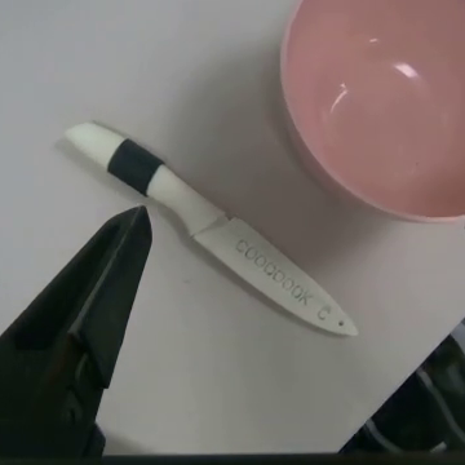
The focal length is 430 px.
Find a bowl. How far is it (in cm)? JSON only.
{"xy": [417, 103], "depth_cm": 27.8}
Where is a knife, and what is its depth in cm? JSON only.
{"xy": [218, 233], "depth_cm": 24.9}
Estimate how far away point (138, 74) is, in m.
0.269
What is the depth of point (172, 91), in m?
0.270
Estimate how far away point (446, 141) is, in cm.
27.3
